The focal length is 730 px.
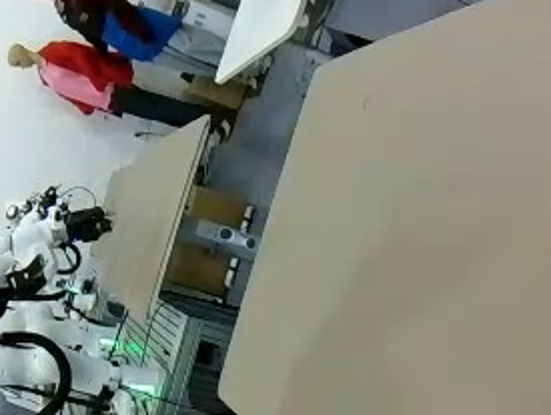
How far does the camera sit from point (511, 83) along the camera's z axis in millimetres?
713

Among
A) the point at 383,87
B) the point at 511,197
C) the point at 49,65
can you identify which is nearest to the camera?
the point at 511,197

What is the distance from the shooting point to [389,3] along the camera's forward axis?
3.252 meters

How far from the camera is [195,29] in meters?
5.070

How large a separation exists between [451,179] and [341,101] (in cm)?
38.8

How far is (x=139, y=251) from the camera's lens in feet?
7.854

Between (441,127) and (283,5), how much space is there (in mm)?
935

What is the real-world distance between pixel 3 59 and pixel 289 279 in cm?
413.9

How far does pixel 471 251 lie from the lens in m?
0.685

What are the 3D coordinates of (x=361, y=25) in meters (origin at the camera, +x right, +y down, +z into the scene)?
(0.412, -0.893, 3.458)

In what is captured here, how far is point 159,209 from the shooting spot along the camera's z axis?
2336 mm

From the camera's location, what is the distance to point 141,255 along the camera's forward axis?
236.4cm

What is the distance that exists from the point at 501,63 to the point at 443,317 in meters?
0.278

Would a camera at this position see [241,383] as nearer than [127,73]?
Yes

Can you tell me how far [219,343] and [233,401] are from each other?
3.321ft

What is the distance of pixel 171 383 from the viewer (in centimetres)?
206.9

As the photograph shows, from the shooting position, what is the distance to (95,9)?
4.674 metres

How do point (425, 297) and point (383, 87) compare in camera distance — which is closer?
point (425, 297)

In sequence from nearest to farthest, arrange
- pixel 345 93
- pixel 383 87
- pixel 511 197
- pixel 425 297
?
pixel 511 197, pixel 425 297, pixel 383 87, pixel 345 93

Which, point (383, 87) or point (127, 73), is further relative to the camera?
point (127, 73)

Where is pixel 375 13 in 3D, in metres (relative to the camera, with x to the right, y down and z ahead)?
(0.469, -0.933, 3.374)

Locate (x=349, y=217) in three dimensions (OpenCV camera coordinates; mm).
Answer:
(97, 12, 952)

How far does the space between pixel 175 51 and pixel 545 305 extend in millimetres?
4815
